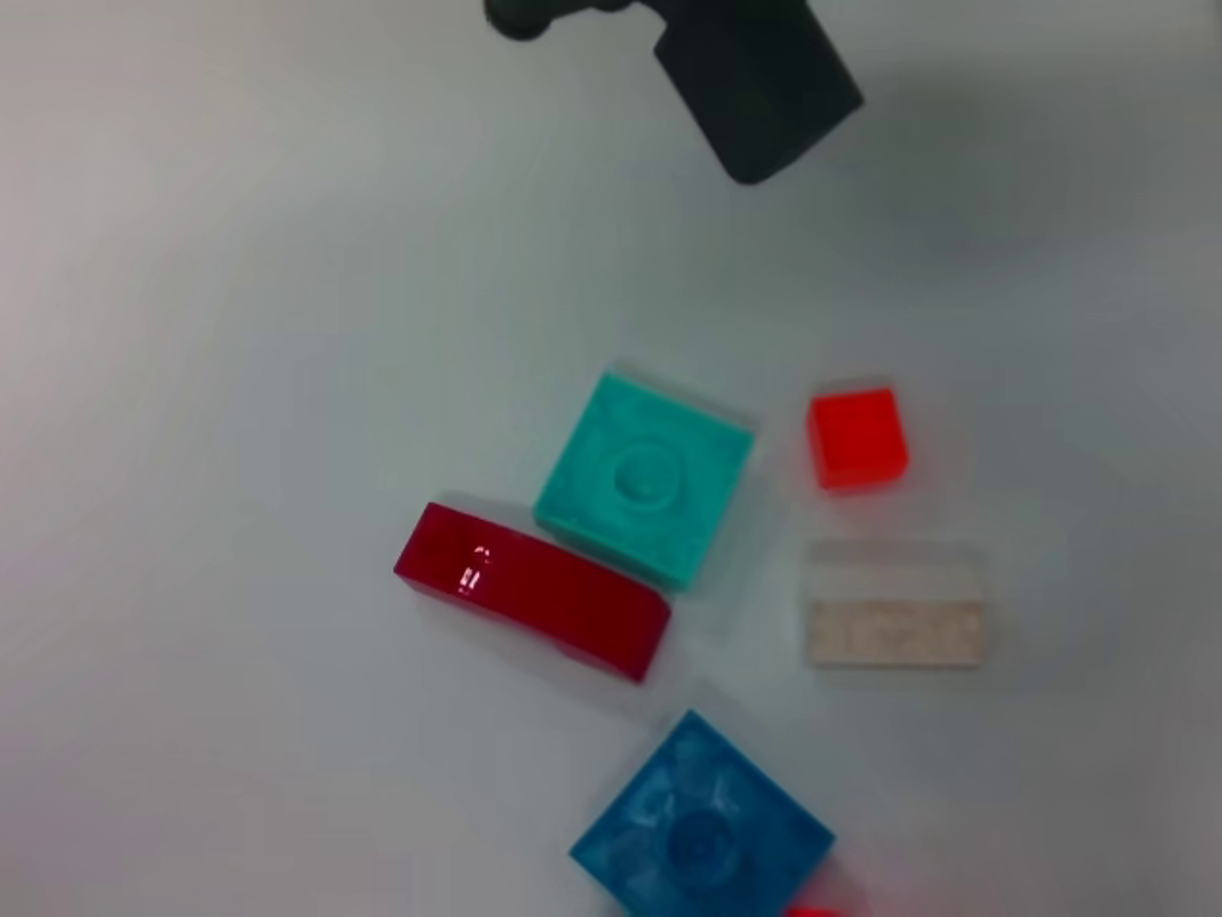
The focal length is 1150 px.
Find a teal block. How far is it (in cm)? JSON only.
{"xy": [646, 472], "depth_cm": 21.5}
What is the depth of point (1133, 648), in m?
0.210
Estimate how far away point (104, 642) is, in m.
0.215
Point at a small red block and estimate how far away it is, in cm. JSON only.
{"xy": [461, 558], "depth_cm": 21.0}
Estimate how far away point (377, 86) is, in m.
0.258
